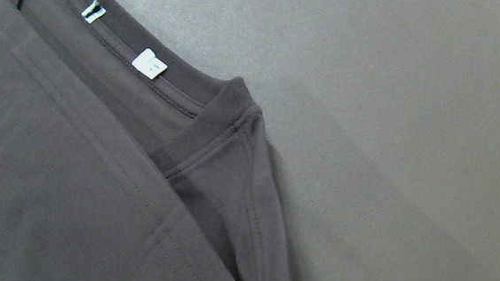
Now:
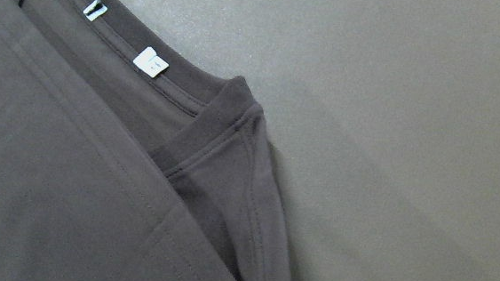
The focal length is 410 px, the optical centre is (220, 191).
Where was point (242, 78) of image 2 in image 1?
[241, 79]
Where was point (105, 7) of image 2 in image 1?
[103, 9]
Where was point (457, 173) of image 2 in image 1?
[458, 176]
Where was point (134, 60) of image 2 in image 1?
[133, 62]
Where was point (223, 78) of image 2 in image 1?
[222, 79]
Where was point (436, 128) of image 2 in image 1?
[437, 131]
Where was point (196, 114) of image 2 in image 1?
[195, 115]
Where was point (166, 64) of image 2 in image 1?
[165, 66]
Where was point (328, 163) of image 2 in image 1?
[329, 166]
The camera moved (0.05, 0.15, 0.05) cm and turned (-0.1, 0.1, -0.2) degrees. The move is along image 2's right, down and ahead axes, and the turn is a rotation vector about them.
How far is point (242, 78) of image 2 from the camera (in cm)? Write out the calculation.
Match in image 1: (241, 79)
Lens distortion: small
Corrected for the turn = (241, 79) rotated by (0.1, -0.1, 0.2) degrees = (241, 78)
Disparity in x = 241 - 242 = -1 px, too small to triangulate
Estimated depth ≈ 22.2 cm
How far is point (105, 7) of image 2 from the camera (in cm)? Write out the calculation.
Match in image 1: (103, 9)
Lens distortion: small
Corrected for the turn = (103, 9) rotated by (0.1, -0.1, 0.2) degrees = (103, 8)
Disparity in x = 103 - 105 = -2 px, too small to triangulate
Estimated depth ≈ 25.0 cm
